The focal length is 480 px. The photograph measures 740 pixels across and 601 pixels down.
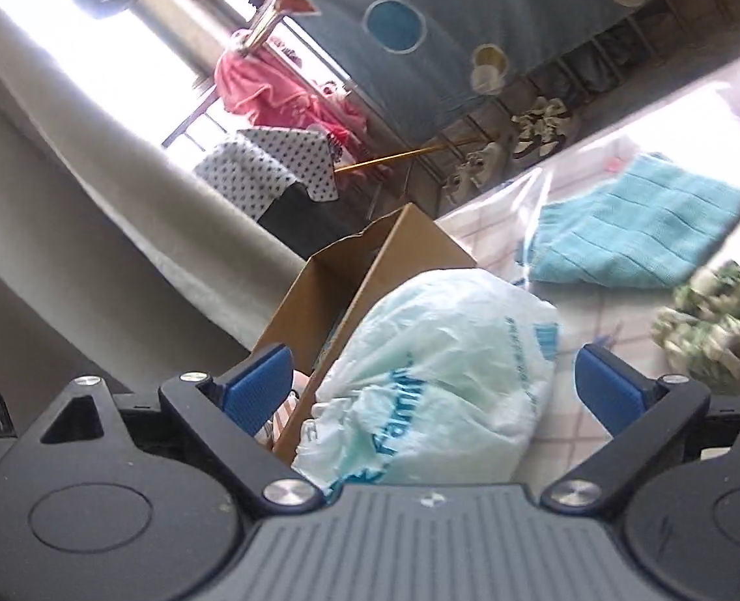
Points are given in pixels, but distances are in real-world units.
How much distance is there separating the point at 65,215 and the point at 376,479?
102.5cm

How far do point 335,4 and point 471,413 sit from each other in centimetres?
161.6

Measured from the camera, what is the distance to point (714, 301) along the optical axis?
0.25m

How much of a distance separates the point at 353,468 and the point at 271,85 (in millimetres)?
1851

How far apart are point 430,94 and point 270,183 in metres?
0.71

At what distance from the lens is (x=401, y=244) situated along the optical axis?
545 mm

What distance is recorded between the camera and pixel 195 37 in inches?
77.60

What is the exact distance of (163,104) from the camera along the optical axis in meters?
1.96

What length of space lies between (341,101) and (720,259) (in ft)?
6.28

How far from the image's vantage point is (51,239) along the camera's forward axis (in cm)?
94.4

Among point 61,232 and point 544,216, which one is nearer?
point 544,216

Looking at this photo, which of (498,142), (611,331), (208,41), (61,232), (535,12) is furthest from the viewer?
(208,41)

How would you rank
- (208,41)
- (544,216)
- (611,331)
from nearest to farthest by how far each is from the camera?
(611,331) < (544,216) < (208,41)

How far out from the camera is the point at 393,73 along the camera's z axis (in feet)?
5.32

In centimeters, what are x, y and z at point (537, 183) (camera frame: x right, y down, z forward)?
(20.8, -14.5, 57.5)

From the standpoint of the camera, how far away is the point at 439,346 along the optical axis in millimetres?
338

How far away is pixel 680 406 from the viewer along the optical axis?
0.239 feet

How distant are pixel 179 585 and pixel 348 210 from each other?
1971 millimetres

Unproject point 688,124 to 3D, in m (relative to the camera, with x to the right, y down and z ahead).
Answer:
(0.319, -0.172, 0.394)

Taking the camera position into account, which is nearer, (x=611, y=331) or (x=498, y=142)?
(x=611, y=331)

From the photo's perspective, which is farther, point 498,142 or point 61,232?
point 498,142

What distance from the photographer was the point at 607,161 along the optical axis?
477 mm

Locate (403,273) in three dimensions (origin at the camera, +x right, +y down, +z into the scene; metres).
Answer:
(0.037, -0.030, 0.540)
